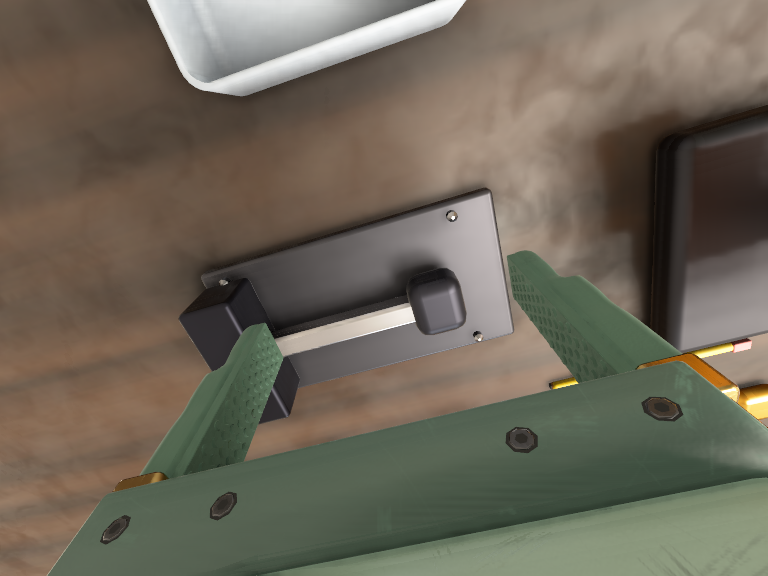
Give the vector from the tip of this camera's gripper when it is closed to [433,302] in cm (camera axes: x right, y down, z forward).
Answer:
(2.5, -0.1, 3.9)

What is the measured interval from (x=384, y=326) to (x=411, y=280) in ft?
0.100

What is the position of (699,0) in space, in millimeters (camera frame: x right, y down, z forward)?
(150, -137, 170)

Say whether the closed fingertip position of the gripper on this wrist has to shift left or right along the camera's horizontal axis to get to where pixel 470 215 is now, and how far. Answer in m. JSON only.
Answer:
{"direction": "right", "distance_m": 0.047}

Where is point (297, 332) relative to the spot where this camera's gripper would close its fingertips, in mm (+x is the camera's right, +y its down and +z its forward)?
(-52, 17, 56)

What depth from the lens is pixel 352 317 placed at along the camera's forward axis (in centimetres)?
20.4

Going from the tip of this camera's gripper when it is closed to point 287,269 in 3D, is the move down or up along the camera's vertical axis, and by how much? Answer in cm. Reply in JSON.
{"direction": "up", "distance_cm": 2.0}

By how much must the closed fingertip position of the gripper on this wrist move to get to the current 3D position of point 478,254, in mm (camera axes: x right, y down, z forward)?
(55, -29, 60)

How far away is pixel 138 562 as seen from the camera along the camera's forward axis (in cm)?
5.5

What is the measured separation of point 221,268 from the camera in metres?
0.216

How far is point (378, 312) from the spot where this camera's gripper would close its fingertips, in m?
0.050

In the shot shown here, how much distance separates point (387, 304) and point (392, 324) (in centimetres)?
1.2

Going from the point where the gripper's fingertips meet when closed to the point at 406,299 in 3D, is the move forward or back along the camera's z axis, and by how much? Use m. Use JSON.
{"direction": "forward", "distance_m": 0.052}

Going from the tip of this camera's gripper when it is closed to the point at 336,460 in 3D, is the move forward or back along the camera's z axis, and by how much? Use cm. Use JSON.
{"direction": "back", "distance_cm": 9.1}

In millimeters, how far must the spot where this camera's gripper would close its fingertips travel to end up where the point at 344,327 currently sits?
59

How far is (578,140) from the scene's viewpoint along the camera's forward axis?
0.196 meters

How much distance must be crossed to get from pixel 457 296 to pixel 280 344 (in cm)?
10.6

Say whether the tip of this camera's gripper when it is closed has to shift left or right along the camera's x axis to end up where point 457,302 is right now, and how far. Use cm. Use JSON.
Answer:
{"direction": "right", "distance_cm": 3.8}

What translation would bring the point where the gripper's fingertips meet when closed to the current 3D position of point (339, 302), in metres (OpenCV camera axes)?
(-0.030, 0.000, 0.072)

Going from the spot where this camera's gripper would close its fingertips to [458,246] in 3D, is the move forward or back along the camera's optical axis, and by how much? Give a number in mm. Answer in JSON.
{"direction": "forward", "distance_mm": 58}
